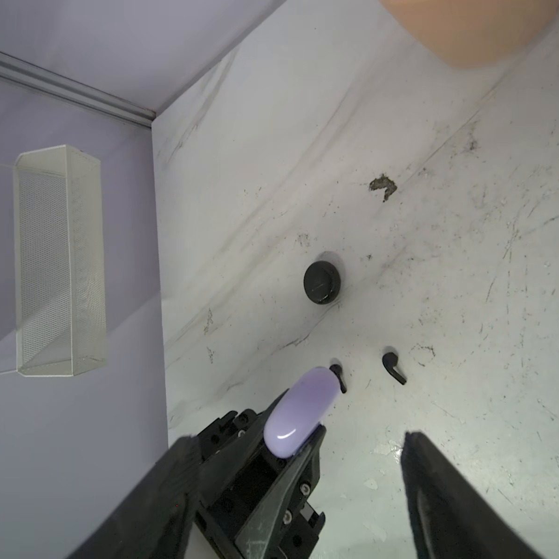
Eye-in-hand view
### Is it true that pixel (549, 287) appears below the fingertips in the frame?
no

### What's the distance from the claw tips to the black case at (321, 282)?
0.279 meters

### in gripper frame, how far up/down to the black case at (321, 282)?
down 0.090 meters

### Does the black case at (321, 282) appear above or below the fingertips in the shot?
above

